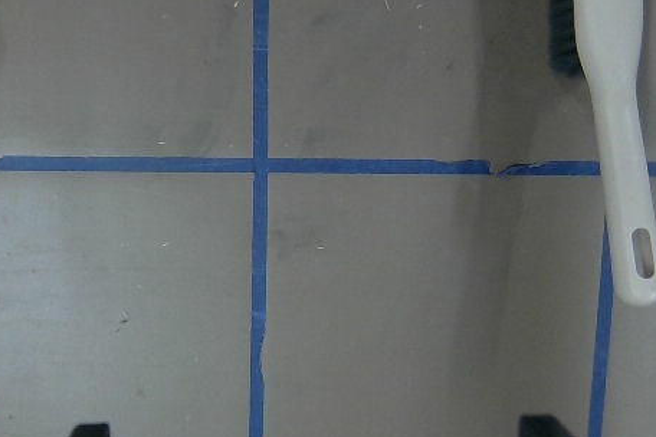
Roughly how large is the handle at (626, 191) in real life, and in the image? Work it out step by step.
Real size ≈ 12.4 cm
Endpoints: (613, 89), (642, 305)
Apparent size = √((642 - 613)² + (305 - 89)²) = 218 px
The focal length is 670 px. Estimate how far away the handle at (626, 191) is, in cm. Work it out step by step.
Depth = focal length · real size / apparent size = 670 · 12.4 / 218 = 38.1 cm
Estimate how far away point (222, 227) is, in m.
0.454
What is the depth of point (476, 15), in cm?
43.5
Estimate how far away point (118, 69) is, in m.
0.442
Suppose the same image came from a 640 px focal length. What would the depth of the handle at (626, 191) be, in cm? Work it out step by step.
Depth = focal length · real size / apparent size = 640 · 12.4 / 218 = 36.4 cm
